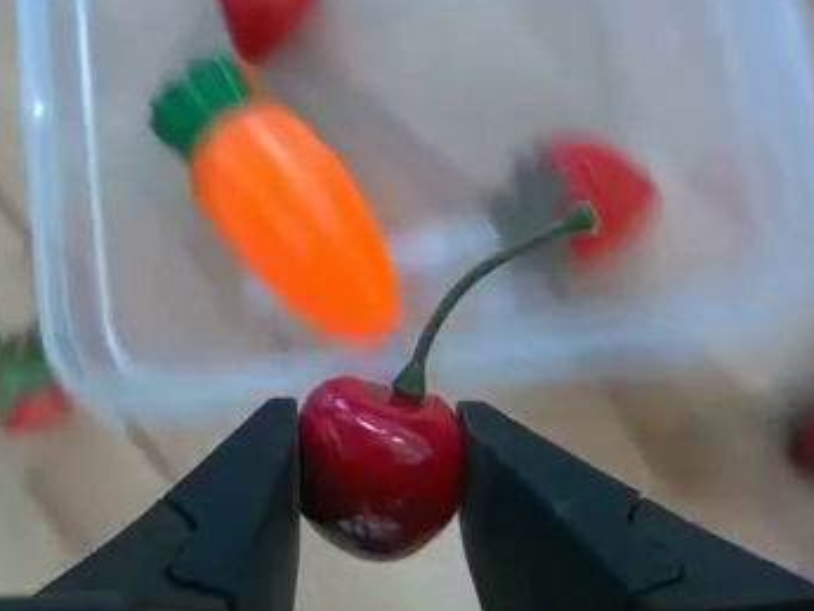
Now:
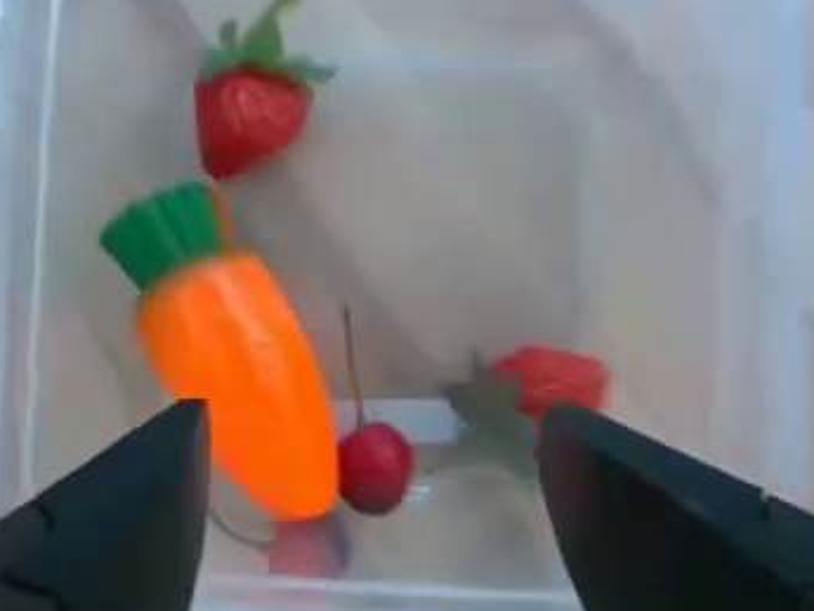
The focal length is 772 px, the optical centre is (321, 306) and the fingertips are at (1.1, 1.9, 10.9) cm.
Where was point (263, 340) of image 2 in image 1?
[300, 173]
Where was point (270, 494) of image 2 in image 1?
[331, 313]
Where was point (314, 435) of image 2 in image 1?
[363, 248]
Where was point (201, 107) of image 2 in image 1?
out of view
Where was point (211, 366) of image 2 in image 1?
[257, 206]
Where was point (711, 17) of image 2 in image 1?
out of view
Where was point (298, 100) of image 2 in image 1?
out of view
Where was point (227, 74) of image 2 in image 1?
out of view
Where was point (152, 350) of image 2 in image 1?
[210, 211]
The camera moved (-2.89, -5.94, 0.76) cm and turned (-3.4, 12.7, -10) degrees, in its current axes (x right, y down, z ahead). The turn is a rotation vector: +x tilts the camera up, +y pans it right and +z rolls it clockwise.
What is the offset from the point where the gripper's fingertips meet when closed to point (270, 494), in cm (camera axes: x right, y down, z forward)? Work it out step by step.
Same point in image 1: (331, 313)
Lens distortion: small
Without the rotation = (331, 313) rotated by (3.4, -12.7, 10) degrees = (161, 253)
Disparity in y = 253 − 494 = -241 px
Pixels from centre = 253 − 306 = -53 px
Depth = (focal length × move down − pixels from centre × move ahead) ÷ disparity = (772 × (-5.94) − (-53) × 0.76) ÷ (-241) = (-4585.68 − (-40.28)) ÷ (-241) = -4545.4 ÷ (-241) = 18.9 cm
Right of the camera = (x − centre x) × depth ÷ focal length = (270 − 321) × 18.9 ÷ 772 = -1.2 cm
Down from the camera = (y − centre y) × depth ÷ focal length = (494 − 306) × 18.9 ÷ 772 = 4.6 cm
Offset = (right, down, depth) − fingertips = (-1.2, 4.6, 18.9) − (1.1, 1.9, 10.9) = (-2.3, 2.7, 8.0) cm
If I closed now, would that point be between the fingertips? no
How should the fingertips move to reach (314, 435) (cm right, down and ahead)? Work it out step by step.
Same point in image 1: (363, 248)
Lens distortion: small
Without the rotation = (363, 248) rotated by (3.4, -12.7, 10) degrees = (205, 194)
Disparity in y = 194 − 435 = -241 px
Pixels from centre = 194 − 306 = -112 px
Depth = (focal length × move down − pixels from centre × move ahead) ÷ disparity = (772 × (-5.94) − (-112) × 0.76) ÷ (-241) = (-4585.68 − (-85.12)) ÷ (-241) = -4500.56 ÷ (-241) = 18.7 cm
Right of the camera = (x − centre x) × depth ÷ focal length = (314 − 321) × 18.7 ÷ 772 = -0.2 cm
Down from the camera = (y − centre y) × depth ÷ focal length = (435 − 306) × 18.7 ÷ 772 = 3.1 cm
Offset = (right, down, depth) − fingertips = (-0.2, 3.1, 18.7) − (1.1, 1.9, 10.9) = (-1.3, 1.2, 7.8) cm
If I closed now, would that point be between the fingertips? no
